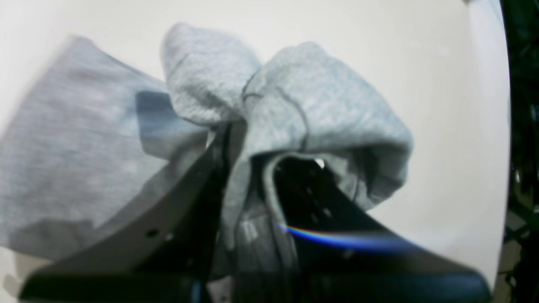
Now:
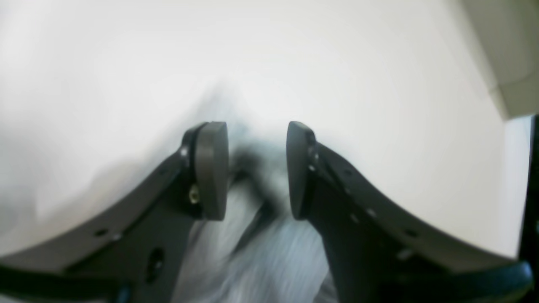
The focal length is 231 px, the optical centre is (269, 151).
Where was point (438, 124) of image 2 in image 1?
[361, 19]
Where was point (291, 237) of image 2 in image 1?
hidden
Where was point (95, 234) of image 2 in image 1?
on the gripper
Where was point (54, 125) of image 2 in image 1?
out of view
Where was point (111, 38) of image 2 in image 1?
out of view
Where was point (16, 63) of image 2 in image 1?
out of view
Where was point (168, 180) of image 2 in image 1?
on the gripper
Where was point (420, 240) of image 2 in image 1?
on the gripper
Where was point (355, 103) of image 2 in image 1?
[238, 19]
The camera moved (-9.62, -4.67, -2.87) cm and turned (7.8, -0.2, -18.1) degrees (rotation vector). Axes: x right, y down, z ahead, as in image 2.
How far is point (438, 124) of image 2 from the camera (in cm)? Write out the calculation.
Same point in image 1: (361, 19)
Lens distortion: small
Without the rotation = (361, 19) rotated by (-7.8, 0.2, 18.1) degrees = (387, 90)
Disparity in x = 387 - 438 = -51 px
Pixels from centre = 387 - 269 = 118 px
Depth = (focal length * move right - pixels from centre * move ahead) / disparity = (231 * (-9.62) - 118 * (-2.87)) / (-51) = (-2222.22 - (-338.66)) / (-51) = -1883.56 / (-51) = 36.9 cm
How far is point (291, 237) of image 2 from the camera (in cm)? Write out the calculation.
Same point in image 1: hidden, so can't triangulate
Depth: about 23.1 cm
